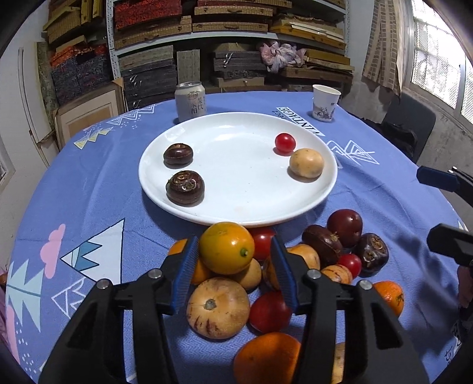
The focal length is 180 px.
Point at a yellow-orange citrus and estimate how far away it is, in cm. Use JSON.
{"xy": [226, 247], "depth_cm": 10.8}
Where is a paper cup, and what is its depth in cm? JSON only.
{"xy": [325, 102], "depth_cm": 36.3}
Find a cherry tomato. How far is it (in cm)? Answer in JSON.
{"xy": [285, 142], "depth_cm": 25.6}
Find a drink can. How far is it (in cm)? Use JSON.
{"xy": [189, 102], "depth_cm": 32.9}
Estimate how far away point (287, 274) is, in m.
0.08
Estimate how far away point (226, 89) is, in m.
1.18
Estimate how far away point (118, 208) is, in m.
0.20
